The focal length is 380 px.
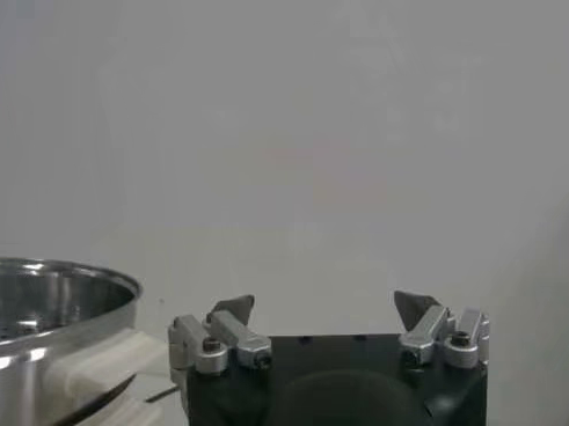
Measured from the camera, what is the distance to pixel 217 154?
1.950 ft

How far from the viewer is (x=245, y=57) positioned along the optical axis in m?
0.58

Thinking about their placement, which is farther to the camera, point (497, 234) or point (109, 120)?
point (109, 120)

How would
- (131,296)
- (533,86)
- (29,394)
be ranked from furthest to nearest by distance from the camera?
(533,86), (131,296), (29,394)

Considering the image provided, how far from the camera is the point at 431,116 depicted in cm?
54.6

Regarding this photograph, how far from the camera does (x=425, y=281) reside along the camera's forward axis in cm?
55.7

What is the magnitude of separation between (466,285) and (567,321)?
0.529 ft

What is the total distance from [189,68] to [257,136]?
14.9 cm

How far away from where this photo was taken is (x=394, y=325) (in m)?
0.57

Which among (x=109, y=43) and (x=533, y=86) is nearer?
(x=533, y=86)

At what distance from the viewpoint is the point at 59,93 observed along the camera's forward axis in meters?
0.65

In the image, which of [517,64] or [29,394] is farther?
[517,64]

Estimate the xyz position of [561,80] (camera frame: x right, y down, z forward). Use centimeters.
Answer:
(39.9, -19.1, 51.7)

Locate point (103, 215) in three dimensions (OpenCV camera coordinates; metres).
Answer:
(-0.289, 0.005, 0.637)

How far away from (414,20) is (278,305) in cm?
46.9

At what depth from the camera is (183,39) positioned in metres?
0.60

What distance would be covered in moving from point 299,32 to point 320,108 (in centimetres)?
11.6

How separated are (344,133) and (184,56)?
27.3cm

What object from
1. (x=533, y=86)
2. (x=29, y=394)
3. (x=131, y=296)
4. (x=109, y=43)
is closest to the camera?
(x=29, y=394)

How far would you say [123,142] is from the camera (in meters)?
0.62

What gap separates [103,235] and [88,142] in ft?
0.49

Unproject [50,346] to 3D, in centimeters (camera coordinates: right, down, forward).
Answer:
(-15.9, 9.2, 27.1)

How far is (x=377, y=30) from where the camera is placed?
0.55 meters
